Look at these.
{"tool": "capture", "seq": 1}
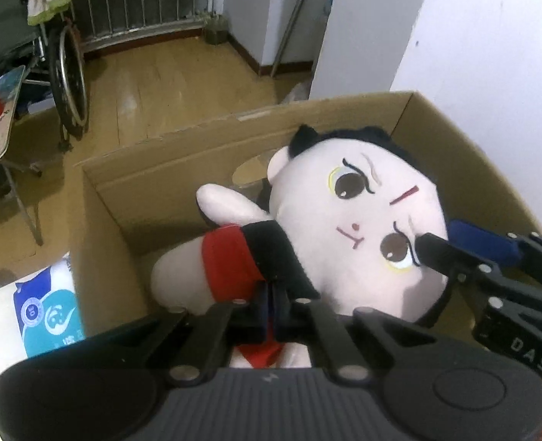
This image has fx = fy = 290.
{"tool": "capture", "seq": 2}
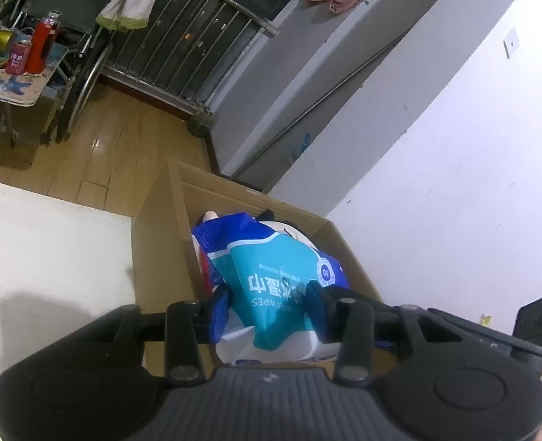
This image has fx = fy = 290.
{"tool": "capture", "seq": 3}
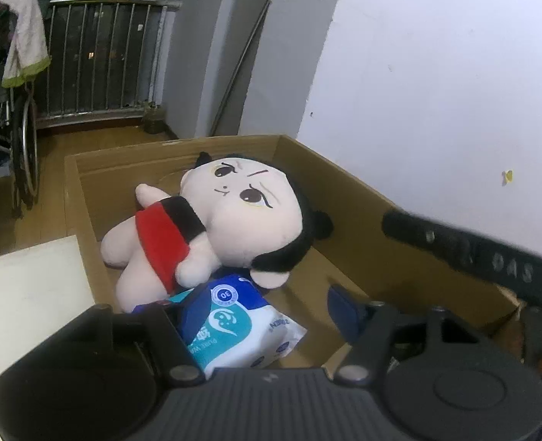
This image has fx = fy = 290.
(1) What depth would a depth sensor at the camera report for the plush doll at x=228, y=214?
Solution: 0.257 m
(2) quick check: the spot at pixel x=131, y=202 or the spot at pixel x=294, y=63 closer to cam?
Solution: the spot at pixel x=131, y=202
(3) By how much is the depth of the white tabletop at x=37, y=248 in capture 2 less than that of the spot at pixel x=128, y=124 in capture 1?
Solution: 0.966 m
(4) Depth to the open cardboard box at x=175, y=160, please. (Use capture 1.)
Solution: 0.176 m
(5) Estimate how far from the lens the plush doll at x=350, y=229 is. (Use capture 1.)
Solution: 0.156 m
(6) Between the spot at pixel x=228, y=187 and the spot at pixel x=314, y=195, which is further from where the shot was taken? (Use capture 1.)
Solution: the spot at pixel x=228, y=187
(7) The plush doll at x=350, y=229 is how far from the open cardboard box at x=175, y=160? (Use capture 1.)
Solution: 0.117 m
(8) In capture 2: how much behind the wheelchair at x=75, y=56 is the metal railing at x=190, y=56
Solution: 0.991 m
